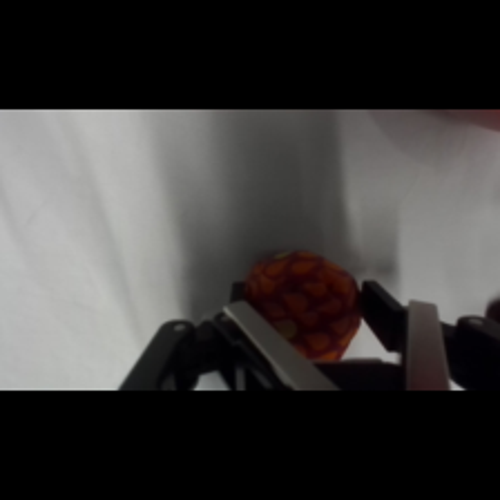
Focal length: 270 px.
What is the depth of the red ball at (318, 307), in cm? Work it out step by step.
Actual size ~ 5.8 cm
Opposite edges: (269, 260), (351, 338)
Apparent size = sqrt((351 - 269)**2 + (338 - 260)**2) = 113 px
Depth = focal length * actual size / apparent size = 270 * 5.8 / 113 = 13.9 cm
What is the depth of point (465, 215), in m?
0.17
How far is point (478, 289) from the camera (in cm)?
18.4
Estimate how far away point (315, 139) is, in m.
0.16
